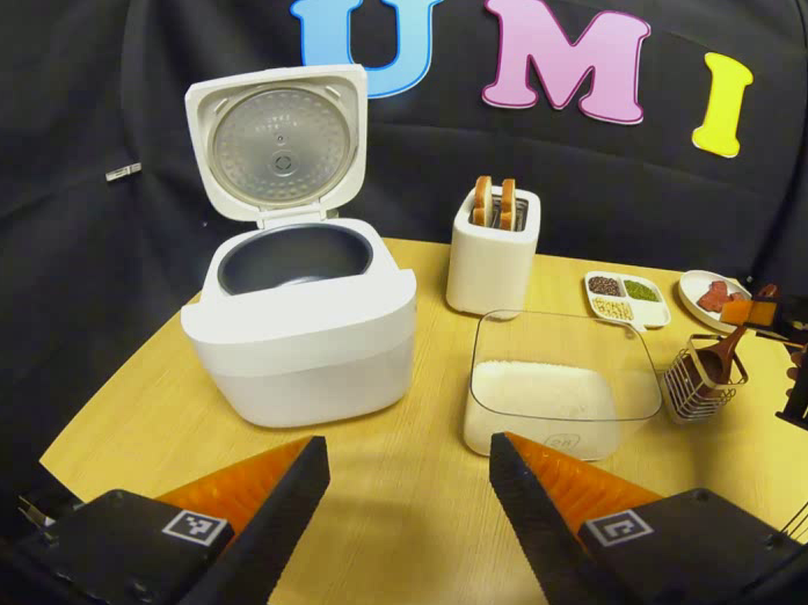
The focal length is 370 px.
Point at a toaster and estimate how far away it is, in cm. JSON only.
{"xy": [493, 249], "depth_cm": 48.9}
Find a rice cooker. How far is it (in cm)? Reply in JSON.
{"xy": [300, 313], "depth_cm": 30.0}
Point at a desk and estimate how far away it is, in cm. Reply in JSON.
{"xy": [402, 533], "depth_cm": 27.4}
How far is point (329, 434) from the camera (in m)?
0.39
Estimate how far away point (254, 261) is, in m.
0.48
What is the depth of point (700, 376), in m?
0.34
